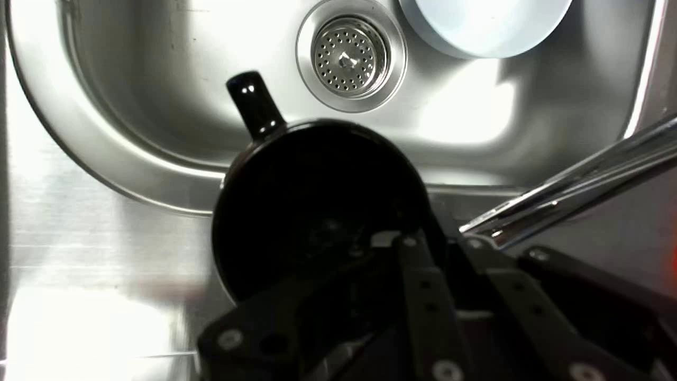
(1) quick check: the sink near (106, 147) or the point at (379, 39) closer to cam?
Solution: sink near (106, 147)
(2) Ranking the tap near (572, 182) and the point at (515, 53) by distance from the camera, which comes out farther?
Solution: point at (515, 53)
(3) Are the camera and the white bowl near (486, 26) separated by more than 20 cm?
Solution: yes
